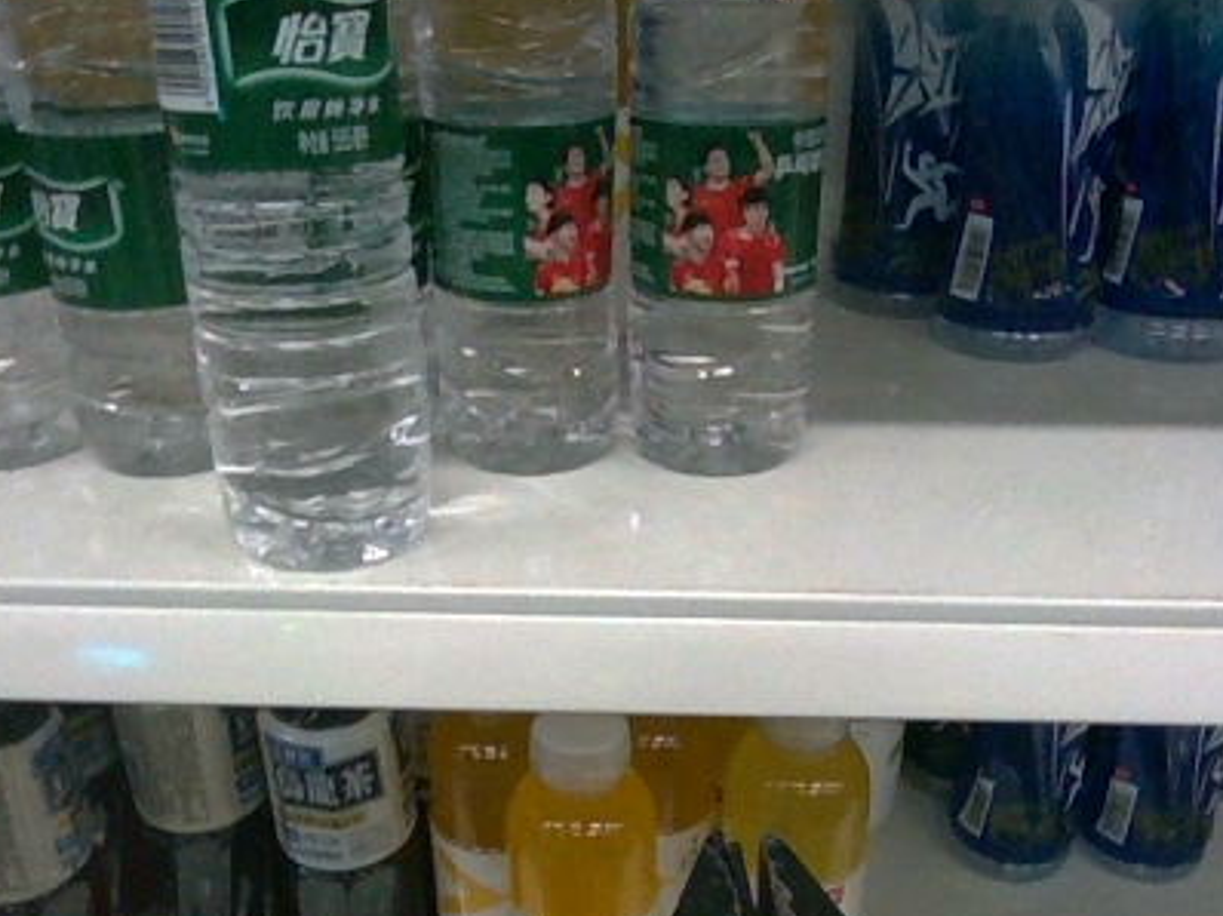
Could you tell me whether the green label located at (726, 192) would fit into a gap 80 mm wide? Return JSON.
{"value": true}

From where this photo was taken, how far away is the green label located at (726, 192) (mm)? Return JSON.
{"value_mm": 374}

